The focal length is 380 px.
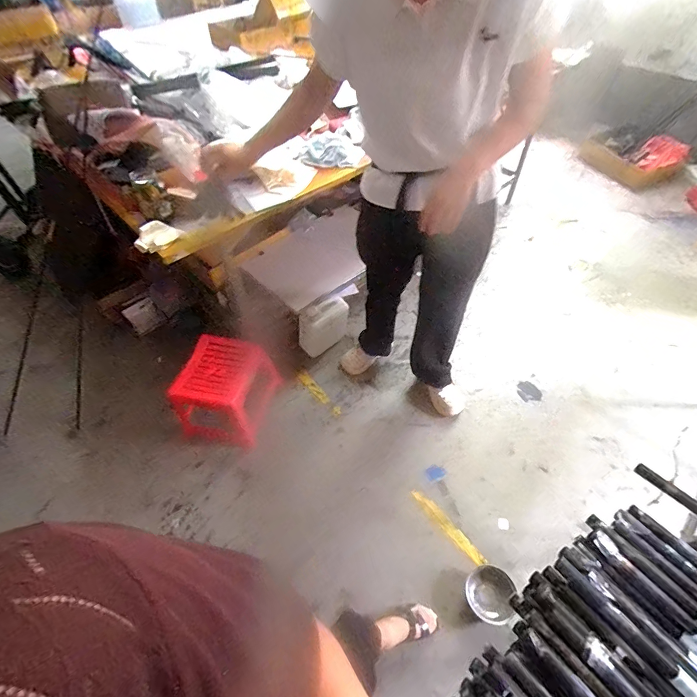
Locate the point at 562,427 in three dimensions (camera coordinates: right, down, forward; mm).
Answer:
(827, 306, 1479)

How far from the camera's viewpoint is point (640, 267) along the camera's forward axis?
1998 millimetres

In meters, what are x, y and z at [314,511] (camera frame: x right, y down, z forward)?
(-0.117, 0.559, 1.308)

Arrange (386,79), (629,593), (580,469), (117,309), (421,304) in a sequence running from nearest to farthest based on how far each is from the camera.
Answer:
(629,593), (386,79), (421,304), (580,469), (117,309)

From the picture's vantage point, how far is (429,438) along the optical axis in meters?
1.456

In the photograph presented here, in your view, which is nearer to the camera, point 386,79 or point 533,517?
point 386,79

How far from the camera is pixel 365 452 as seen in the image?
4.709 feet

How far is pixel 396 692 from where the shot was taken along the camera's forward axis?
0.982 meters

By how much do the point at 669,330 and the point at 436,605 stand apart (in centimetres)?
155.8

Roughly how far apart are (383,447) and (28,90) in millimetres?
1799

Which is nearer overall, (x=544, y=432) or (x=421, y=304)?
(x=421, y=304)

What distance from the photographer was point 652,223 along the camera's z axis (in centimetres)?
217.4

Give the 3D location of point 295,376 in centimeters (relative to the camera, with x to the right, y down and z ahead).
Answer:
(-21.9, 11.8, 158.5)

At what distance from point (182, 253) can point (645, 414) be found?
1769mm

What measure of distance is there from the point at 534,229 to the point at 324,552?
1998 mm

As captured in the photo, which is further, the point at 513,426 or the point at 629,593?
the point at 513,426

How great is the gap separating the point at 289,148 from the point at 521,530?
1482mm

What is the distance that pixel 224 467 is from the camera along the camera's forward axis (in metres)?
1.380

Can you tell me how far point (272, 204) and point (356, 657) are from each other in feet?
3.906

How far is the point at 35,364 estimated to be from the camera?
5.420ft

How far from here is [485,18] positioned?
2.134 ft

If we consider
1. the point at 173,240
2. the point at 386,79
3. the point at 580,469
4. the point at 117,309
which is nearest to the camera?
the point at 386,79

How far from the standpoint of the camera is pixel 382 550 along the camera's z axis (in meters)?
1.217
